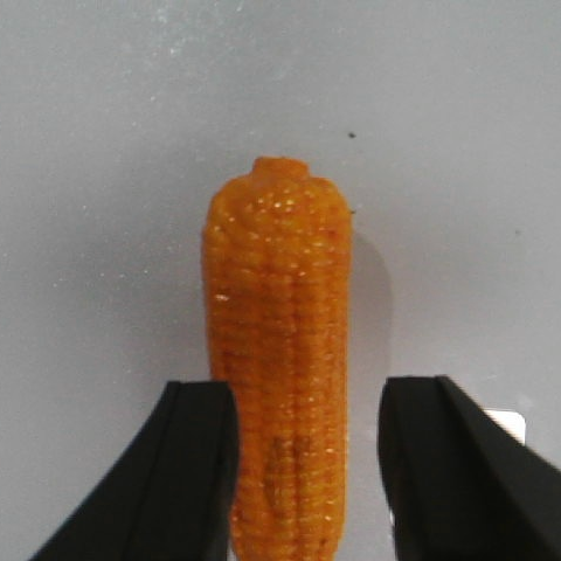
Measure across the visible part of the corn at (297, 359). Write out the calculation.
Real size ≈ 4.0 cm
Edge pixels: (210, 359), (346, 359)
Size in the image = 346 - 210 = 136 px
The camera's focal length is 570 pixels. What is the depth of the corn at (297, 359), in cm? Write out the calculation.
Depth = focal length * real size / size in the image = 570 * 4.0 / 136 = 16.8 cm
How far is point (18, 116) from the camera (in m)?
0.208
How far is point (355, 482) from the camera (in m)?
0.201
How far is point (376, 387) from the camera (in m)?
0.200
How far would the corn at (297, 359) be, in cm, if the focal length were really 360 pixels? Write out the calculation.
Depth = focal length * real size / size in the image = 360 * 4.0 / 136 = 10.6 cm
